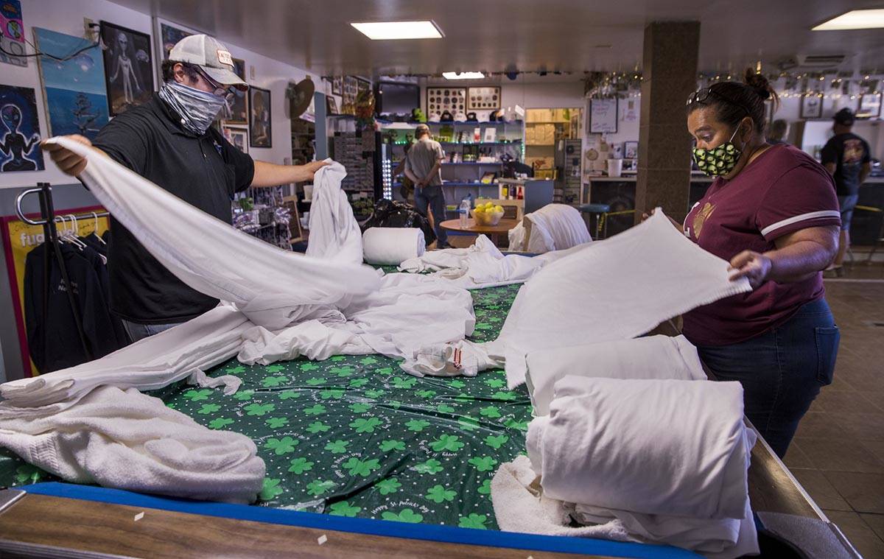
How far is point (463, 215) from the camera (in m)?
6.367
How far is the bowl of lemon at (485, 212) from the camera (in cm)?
545.7
